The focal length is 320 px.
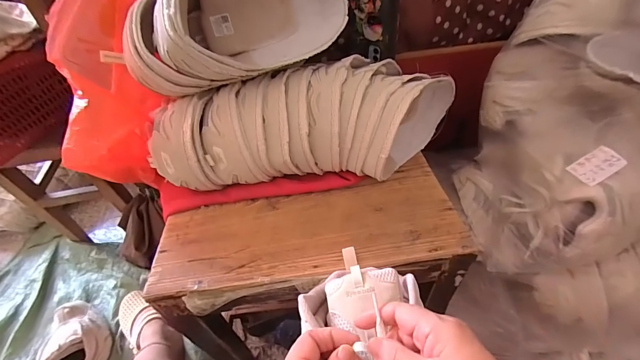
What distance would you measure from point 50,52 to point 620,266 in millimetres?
840

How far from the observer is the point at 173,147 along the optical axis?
0.43 m

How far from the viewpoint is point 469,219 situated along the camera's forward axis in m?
0.57

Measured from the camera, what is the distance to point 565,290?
1.609 feet

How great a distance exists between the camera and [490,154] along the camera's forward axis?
1.826 ft

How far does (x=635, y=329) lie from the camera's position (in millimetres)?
476

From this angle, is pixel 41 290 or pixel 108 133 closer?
pixel 108 133

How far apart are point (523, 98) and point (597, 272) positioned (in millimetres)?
283

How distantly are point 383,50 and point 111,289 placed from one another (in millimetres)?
926

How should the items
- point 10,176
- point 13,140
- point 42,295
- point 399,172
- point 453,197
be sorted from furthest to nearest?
point 42,295
point 10,176
point 13,140
point 453,197
point 399,172

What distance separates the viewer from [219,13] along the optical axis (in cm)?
42.8

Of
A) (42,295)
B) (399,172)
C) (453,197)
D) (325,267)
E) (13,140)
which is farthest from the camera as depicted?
(42,295)

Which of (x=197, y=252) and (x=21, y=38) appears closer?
(x=197, y=252)

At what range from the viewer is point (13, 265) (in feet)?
3.20

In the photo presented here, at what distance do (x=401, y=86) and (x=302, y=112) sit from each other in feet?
0.46

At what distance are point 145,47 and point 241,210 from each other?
24.7cm

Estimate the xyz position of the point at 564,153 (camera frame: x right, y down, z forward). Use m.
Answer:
(0.347, -0.038, 0.451)

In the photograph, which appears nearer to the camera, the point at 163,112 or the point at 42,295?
the point at 163,112

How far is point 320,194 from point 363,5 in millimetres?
310

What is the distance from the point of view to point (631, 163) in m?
0.41

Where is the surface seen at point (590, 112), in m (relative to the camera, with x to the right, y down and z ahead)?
(0.366, -0.092, 0.431)

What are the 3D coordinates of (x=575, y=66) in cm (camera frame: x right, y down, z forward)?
(35.1, -15.6, 43.7)

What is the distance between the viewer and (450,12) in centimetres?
57.6
